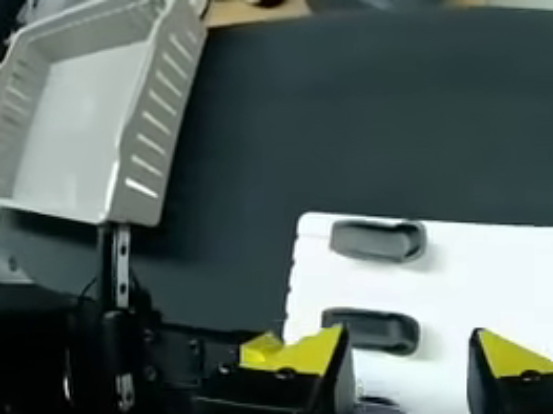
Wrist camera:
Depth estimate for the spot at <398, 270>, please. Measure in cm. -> 29.6 centimetres
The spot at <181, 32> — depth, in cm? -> 40.9 centimetres
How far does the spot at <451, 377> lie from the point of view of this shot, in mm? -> 264 millimetres
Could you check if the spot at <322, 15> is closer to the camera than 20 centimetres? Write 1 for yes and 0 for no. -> 0
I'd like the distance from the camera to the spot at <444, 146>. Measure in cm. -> 31.0 centimetres
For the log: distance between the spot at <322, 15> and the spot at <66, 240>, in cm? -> 37.3 centimetres
